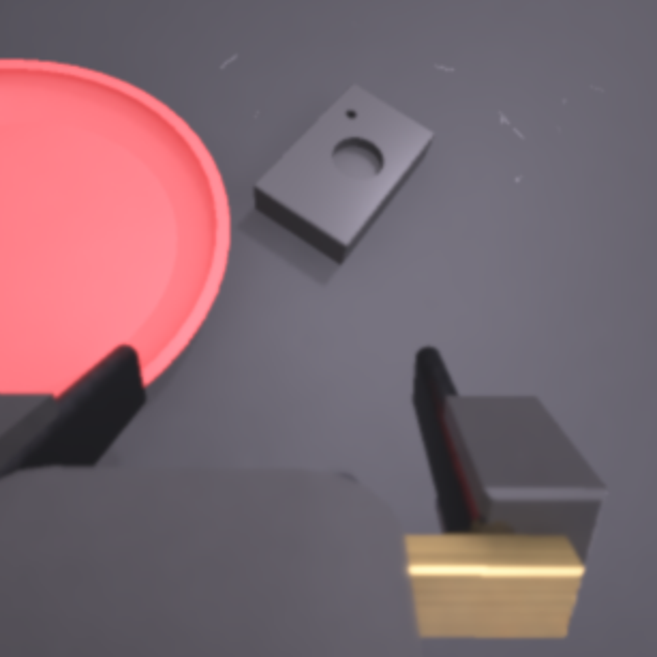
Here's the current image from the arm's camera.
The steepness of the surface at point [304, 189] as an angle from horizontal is 0 deg.
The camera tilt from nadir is 21 deg.
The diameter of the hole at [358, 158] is 2.0 centimetres.
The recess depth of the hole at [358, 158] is 0.5 centimetres.
